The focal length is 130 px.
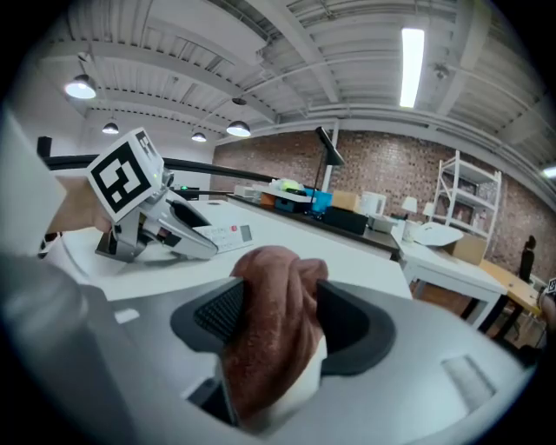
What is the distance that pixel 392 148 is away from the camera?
1777 millimetres

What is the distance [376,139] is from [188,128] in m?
6.307

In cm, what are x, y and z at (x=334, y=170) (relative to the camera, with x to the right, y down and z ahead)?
(118.7, -99.0, 254.0)

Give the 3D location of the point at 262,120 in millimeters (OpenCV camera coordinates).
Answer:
(-506, -3158, 3650)

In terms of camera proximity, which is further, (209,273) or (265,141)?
(265,141)

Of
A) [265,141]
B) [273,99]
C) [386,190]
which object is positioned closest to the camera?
[386,190]

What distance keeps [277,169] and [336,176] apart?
165.2 cm

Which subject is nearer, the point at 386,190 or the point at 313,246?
the point at 313,246

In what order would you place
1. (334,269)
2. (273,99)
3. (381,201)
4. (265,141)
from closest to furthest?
(334,269) → (381,201) → (273,99) → (265,141)

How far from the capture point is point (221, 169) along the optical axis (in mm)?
1099

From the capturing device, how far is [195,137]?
3831 millimetres

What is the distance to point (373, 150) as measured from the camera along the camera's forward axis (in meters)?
2.010

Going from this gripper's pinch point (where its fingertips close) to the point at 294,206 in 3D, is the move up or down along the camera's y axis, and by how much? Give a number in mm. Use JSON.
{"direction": "up", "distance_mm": 118}

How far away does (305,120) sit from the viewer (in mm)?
2716

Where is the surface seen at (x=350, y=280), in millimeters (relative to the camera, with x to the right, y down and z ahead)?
(131, 114, 207)

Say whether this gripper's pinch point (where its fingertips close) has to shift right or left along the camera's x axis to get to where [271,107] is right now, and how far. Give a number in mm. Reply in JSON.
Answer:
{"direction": "left", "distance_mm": 178}

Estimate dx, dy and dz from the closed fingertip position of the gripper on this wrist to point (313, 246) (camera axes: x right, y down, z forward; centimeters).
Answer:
(9.9, 2.3, 23.1)

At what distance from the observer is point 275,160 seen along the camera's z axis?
352.6 cm

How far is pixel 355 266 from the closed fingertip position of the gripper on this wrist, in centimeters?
24.0

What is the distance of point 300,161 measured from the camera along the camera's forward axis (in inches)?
121.04

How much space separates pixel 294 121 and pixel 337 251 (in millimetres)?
3792

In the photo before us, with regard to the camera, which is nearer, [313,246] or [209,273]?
[209,273]

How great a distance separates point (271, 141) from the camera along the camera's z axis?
140.36 inches

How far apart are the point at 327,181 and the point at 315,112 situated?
154.2 cm

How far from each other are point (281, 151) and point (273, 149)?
353 millimetres

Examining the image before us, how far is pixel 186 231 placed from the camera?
0.493 ft

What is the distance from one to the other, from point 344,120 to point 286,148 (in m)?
1.605
